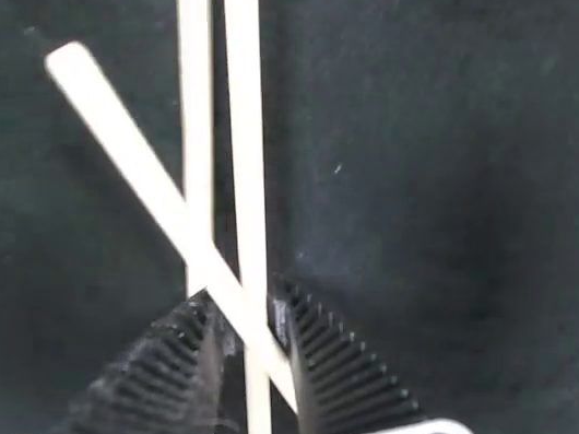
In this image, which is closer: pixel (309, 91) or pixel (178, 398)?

pixel (178, 398)

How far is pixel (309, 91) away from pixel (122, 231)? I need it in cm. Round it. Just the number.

6

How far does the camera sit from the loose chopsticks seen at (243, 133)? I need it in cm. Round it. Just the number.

11

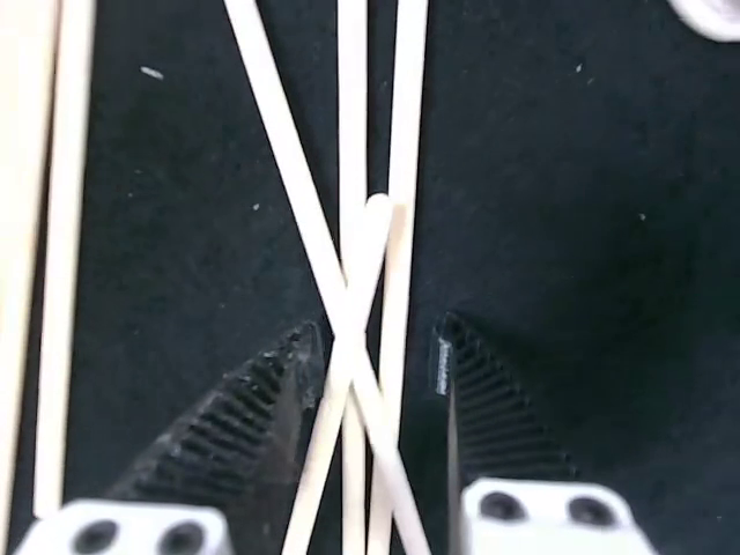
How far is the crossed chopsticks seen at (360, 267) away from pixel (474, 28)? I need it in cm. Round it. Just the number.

6

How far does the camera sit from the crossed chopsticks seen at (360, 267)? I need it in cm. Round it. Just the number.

12

